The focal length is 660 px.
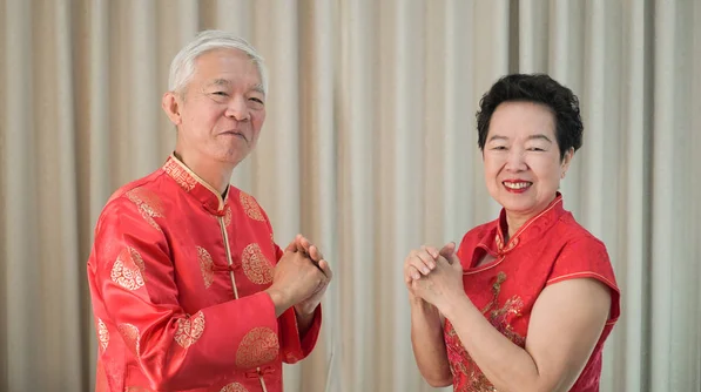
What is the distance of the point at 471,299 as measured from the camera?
1.68 metres

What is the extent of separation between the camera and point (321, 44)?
2877 millimetres

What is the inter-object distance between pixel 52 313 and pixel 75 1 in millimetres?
1300

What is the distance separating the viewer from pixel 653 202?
2.97m

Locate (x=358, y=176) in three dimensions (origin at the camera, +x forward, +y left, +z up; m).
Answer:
(2.92, -0.04, 0.09)

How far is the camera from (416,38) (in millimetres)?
2961

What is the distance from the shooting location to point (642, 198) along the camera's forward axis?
2978mm

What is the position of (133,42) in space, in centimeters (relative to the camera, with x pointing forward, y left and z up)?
(275, 90, 64)

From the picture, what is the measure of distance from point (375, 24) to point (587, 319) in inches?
74.5

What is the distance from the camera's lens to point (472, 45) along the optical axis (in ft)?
9.80

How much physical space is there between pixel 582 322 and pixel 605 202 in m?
1.69

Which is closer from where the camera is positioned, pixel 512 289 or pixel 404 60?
pixel 512 289

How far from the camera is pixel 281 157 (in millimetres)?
2877

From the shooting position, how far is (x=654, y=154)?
297 cm

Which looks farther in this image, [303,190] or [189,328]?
[303,190]

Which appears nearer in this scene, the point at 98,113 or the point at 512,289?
the point at 512,289

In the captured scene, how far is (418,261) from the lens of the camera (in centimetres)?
158

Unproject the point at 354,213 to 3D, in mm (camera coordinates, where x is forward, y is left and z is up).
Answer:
(2936, -16, -76)

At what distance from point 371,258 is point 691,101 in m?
1.60

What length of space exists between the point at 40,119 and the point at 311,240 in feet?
4.07

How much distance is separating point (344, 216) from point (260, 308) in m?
1.55
